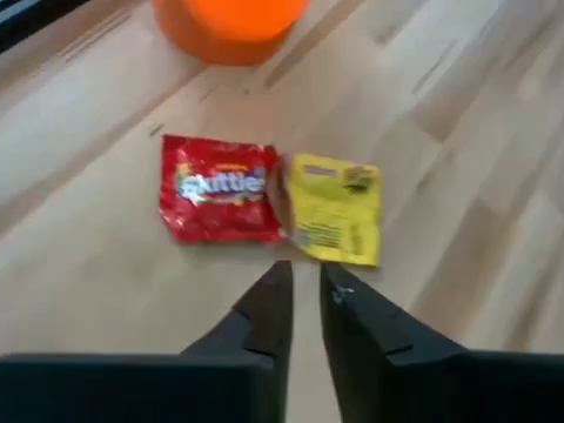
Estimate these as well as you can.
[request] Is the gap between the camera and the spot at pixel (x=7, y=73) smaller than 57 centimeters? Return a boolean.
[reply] true
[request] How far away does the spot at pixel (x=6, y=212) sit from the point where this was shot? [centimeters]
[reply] I'd say 21.5 centimeters.
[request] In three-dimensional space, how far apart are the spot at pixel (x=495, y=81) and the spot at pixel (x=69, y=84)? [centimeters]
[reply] Approximately 36.1 centimeters.
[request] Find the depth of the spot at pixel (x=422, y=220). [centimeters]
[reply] Estimated at 28.7 centimeters.
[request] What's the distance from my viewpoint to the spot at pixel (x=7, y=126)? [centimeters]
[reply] 23.1 centimeters, roughly.
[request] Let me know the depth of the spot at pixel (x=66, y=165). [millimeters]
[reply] Approximately 232 millimeters.
